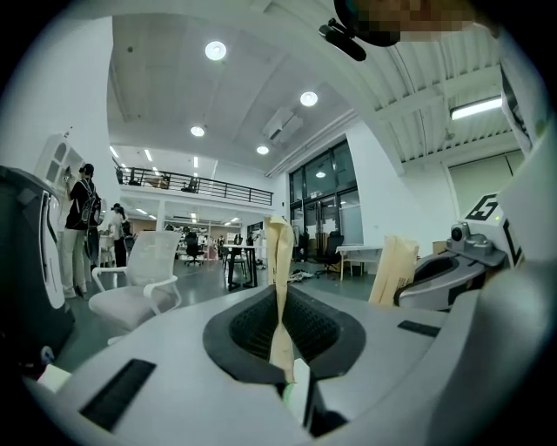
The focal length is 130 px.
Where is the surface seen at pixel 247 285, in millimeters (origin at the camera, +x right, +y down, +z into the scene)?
(-598, 1200, 2330)

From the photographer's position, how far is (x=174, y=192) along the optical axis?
426.1 cm

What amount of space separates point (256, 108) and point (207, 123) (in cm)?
206.4

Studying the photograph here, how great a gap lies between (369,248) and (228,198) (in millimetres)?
5535

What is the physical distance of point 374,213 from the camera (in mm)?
3151

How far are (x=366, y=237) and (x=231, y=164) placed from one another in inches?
260.11

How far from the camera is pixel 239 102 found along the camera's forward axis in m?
3.68

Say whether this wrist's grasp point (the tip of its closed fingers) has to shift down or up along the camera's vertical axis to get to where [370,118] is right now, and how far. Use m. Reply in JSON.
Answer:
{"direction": "up", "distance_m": 1.462}

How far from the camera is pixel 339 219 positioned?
14.521ft

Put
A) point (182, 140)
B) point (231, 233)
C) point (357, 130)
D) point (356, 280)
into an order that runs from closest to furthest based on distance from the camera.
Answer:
point (356, 280), point (357, 130), point (182, 140), point (231, 233)

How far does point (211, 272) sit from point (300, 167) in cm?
581.5

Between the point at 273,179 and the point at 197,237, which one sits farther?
the point at 273,179

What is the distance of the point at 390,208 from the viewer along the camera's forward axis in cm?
282.7

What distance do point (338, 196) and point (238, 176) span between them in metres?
4.82

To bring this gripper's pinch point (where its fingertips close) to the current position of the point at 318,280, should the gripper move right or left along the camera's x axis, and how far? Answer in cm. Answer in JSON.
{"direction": "right", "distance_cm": 89.2}

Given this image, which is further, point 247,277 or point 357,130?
point 357,130

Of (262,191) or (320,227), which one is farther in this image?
(262,191)

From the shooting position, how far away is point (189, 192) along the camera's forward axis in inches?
190.37

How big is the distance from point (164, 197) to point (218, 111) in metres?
3.88

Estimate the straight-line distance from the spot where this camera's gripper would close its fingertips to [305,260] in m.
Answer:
5.95

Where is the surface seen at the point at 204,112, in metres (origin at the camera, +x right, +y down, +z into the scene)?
(-2.815, -4.167, 3.752)

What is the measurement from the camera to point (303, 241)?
19.358 feet

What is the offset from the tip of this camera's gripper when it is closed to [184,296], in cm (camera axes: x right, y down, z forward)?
(-147.3, 110.6, 152.4)

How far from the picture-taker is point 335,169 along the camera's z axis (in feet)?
15.32

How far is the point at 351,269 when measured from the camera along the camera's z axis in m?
3.00

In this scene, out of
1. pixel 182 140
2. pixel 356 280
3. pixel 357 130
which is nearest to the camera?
pixel 356 280

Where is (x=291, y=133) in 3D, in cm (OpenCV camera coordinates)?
(54.2, -372.6, 491.6)
